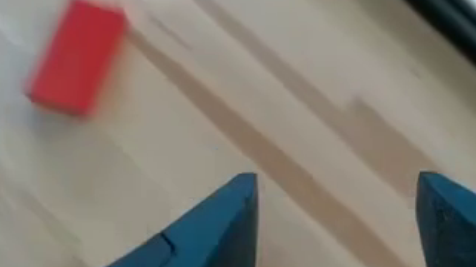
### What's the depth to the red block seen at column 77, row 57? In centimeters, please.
25.1

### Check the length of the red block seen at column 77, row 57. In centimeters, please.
6.4

